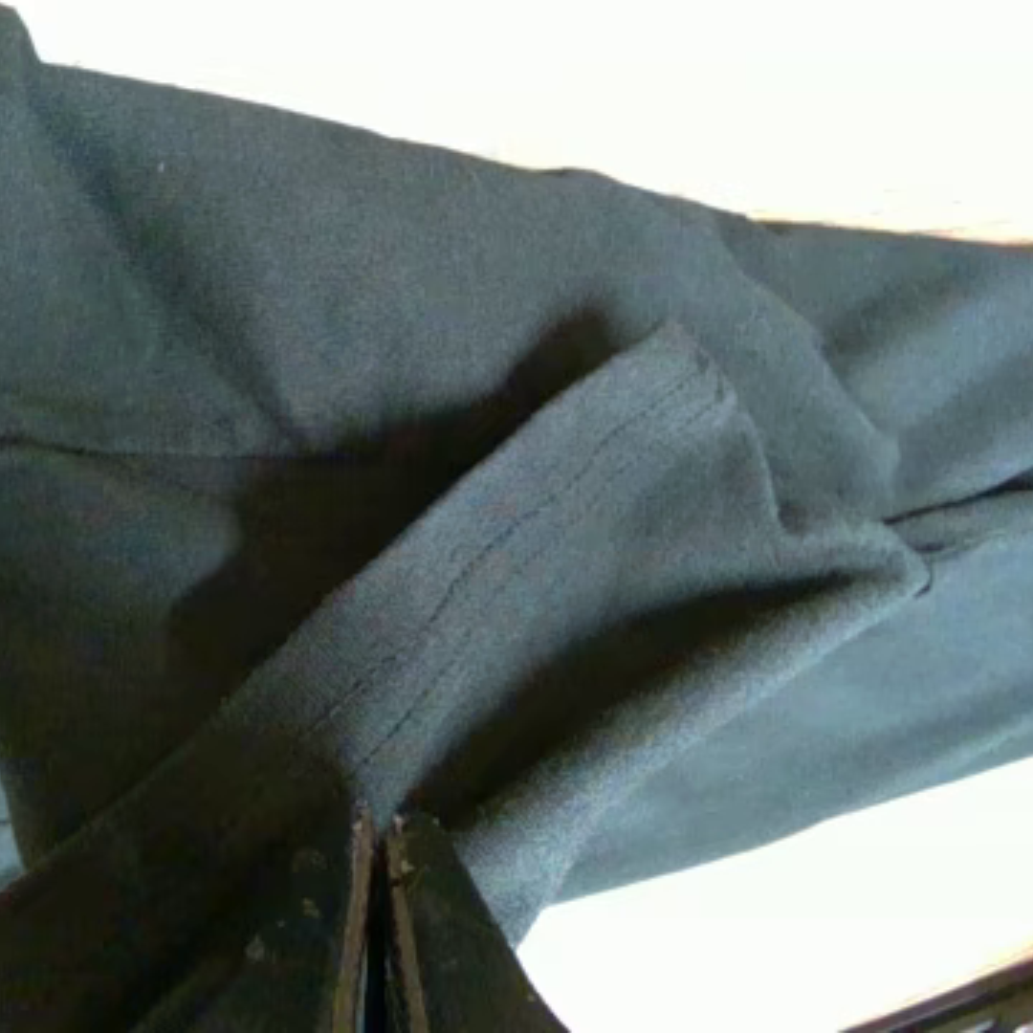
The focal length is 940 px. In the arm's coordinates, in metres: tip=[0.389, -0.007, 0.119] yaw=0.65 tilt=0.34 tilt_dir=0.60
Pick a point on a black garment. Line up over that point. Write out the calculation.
Black garment: at (236, 360)
Spot straight below the gripper: (190, 437)
Offset right in the image ≈ 0.011 m
Offset up in the image ≈ 0.015 m
Image right, in the arm's axes = (cos(yaw), sin(yaw)) = (cos(0.65), sin(0.65)) = (0.796, 0.605)
Image up, in the arm's axes = (-sin(yaw), cos(yaw)) = (-0.605, 0.796)
Move = offset right × image right + offset up × image up = 0.011 × (0.796, 0.605) + 0.015 × (-0.605, 0.796) = (0.000, 0.019) m
Target = tip + move = (0.389, -0.007) + (0.000, 0.019) = (0.389, 0.012) m
Length of the move = √(0.000² + 0.019²) = 0.019 m
Lined up before the move (within 0.02 m)? 0.019 < 0.02, so yes
